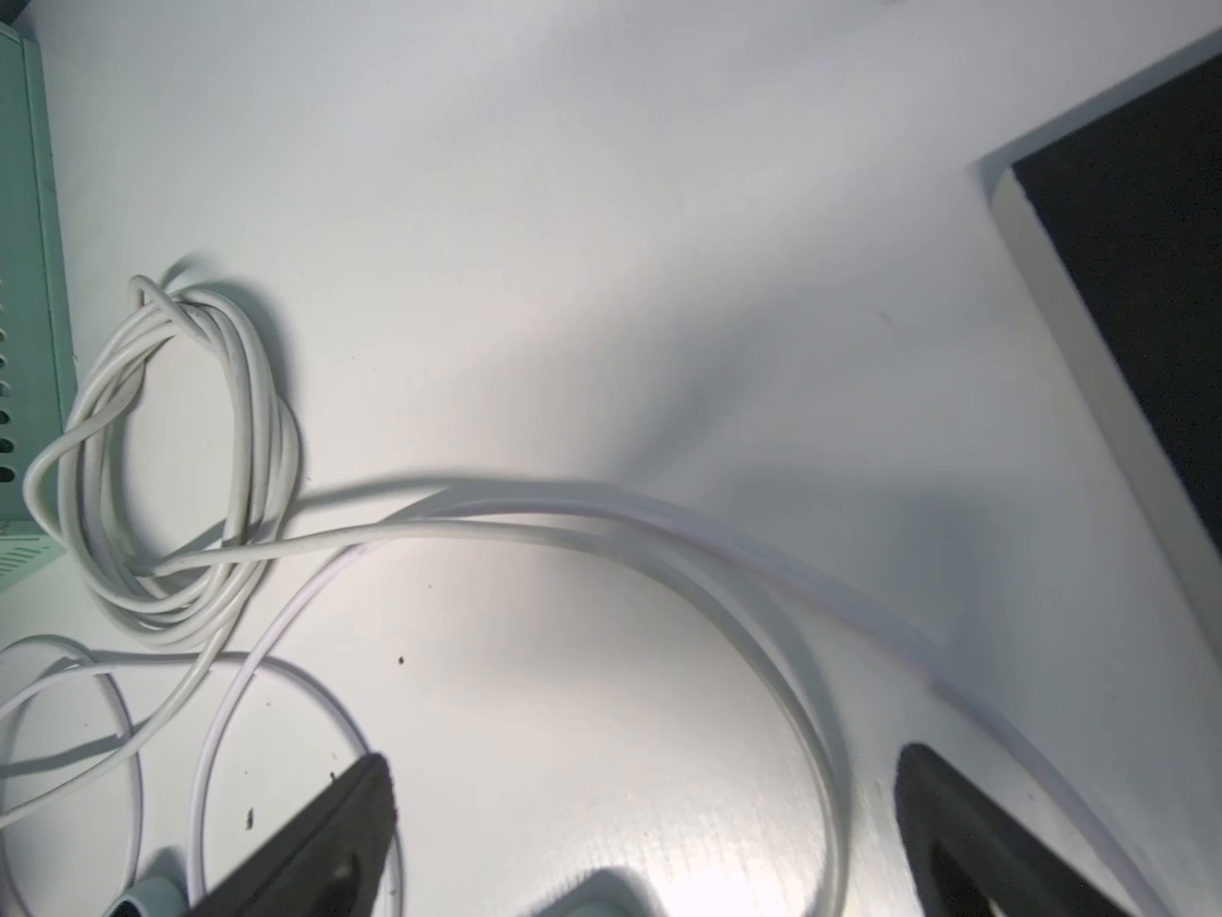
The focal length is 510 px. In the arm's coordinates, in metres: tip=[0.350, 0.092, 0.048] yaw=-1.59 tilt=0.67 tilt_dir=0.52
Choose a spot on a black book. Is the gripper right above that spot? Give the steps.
Black book: pixel (1181, 218)
Spot straight below the gripper: (690, 707)
Error right in the image ≈ 0.096 m
Error up in the image ≈ 0.096 m
Image right, in the arm's axes = (cos(yaw), sin(yaw)) = (cos(-1.59), sin(-1.59)) = (-0.019, -1.000)
Image up, in the arm's axes = (-sin(yaw), cos(yaw)) = (1.000, -0.019)
Move = error right * image right + error up * image up = 0.096 * (-0.019, -1.000) + 0.096 * (1.000, -0.019) = (0.094, -0.098) m
Goal = tip + move = (0.350, 0.092) + (0.094, -0.098) = (0.444, -0.006) m
Distance to move = sqrt(0.094^2 + (-0.098)^2) = 0.136 m
Lined up (within 0.02 m)? 0.136 >= 0.02, so no
